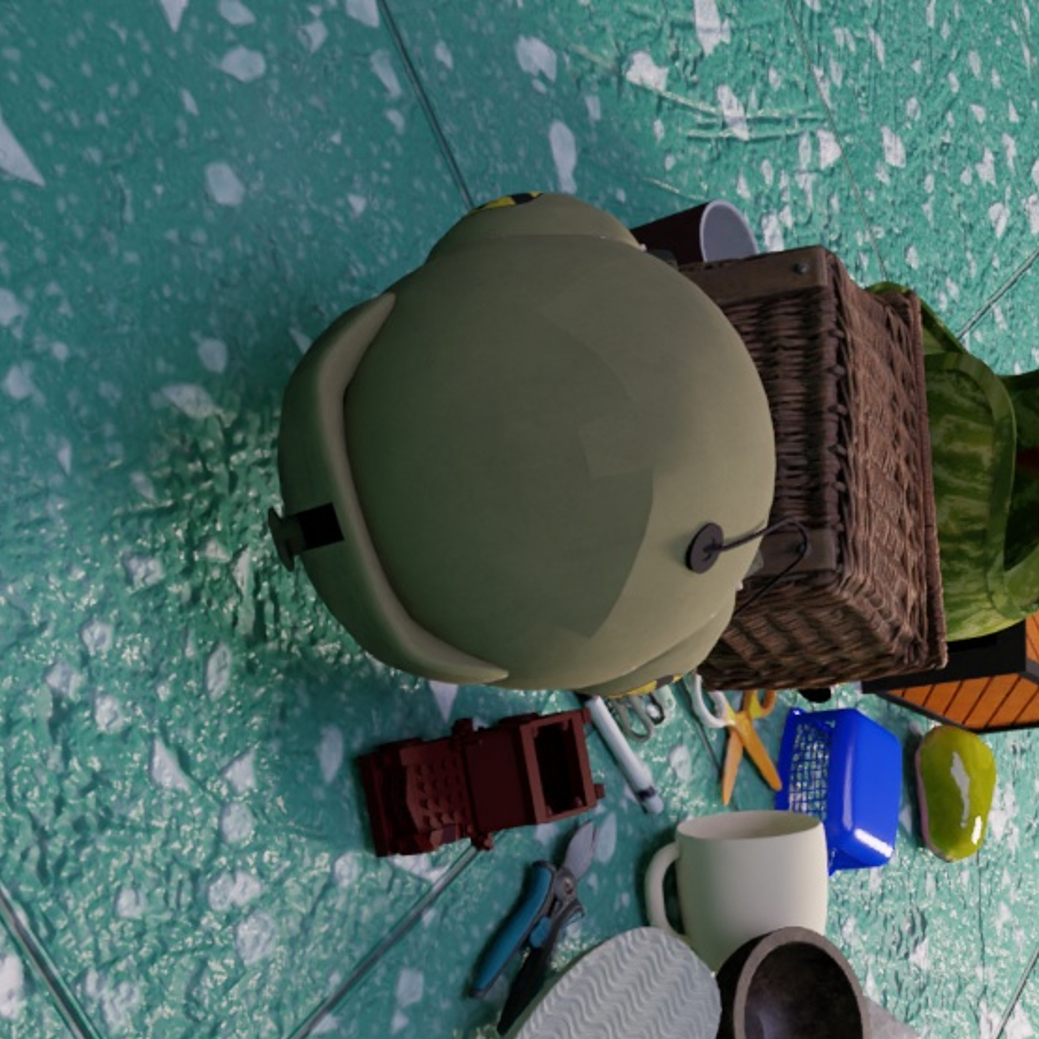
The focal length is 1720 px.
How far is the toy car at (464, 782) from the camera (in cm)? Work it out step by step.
Opposite edges: (365, 805), (589, 761)
Real size across the view ~ 12.8 cm
Size in pixels = sqrt((589 - 365)**2 + (805 - 761)**2) = 228 px
Depth = focal length * real size / size in pixels = 1720 * 12.8 / 228 = 96.6 cm
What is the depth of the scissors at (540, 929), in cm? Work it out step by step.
Opposite edges: (594, 845), (496, 1026)
Real size across the view ~ 12.0 cm
Size in pixels = sqrt((594 - 496)**2 + (1026 - 845)**2) = 206 px
Depth = focal length * real size / size in pixels = 1720 * 12.0 / 206 = 100.2 cm
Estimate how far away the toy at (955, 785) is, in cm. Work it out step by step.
Opposite edges: (952, 726), (952, 862)
Real size across the view ~ 11.2 cm
Size in pixels = 862 - 726 = 136 px
Depth = focal length * real size / size in pixels = 1720 * 11.2 / 136 = 141.6 cm
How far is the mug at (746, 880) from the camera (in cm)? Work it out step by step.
Opposite edges: (643, 889), (829, 889)
Real size across the view ~ 12.0 cm
Size in pixels = 829 - 643 = 186 px
Depth = focal length * real size / size in pixels = 1720 * 12.0 / 186 = 111.0 cm
